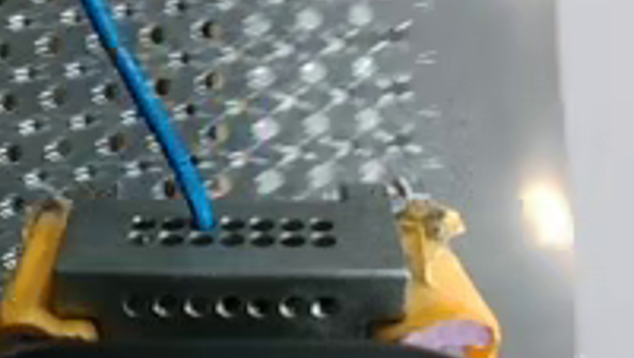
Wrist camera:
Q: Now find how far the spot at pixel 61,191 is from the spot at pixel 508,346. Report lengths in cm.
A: About 19.0 centimeters
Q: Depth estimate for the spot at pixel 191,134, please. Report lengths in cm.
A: About 38.0 centimeters
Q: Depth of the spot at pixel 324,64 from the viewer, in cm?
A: About 37.9 centimeters
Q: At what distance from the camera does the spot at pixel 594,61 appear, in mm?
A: About 398 millimeters
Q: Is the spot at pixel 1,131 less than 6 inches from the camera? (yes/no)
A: No
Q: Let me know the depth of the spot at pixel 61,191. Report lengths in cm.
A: About 37.6 centimeters
